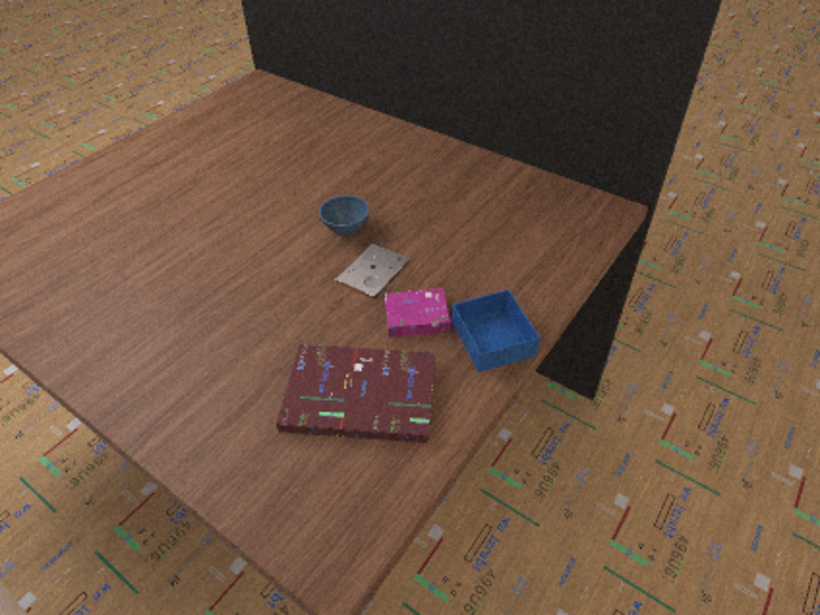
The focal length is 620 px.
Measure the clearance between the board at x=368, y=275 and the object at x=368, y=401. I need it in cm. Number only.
12.3
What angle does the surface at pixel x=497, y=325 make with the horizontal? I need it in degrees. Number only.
0
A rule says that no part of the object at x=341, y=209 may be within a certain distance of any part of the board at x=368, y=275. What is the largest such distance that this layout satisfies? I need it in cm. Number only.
3.8
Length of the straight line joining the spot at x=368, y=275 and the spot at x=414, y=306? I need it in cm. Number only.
12.3
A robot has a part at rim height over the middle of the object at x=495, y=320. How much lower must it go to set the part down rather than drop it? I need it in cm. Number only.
4.0
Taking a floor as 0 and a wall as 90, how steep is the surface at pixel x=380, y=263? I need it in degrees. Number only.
3
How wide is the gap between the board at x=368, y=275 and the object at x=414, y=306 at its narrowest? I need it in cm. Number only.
2.0
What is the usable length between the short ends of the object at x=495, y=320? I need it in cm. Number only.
10.7
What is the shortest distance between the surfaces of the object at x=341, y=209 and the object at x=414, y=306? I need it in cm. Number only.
16.9
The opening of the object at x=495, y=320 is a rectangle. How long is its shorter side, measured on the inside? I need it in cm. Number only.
9.4
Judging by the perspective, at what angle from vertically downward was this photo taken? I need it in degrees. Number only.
44
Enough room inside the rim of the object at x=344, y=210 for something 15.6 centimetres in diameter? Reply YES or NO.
NO
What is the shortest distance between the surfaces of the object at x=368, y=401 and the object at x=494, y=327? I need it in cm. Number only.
5.4
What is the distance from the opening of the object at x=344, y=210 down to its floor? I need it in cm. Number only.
4.1
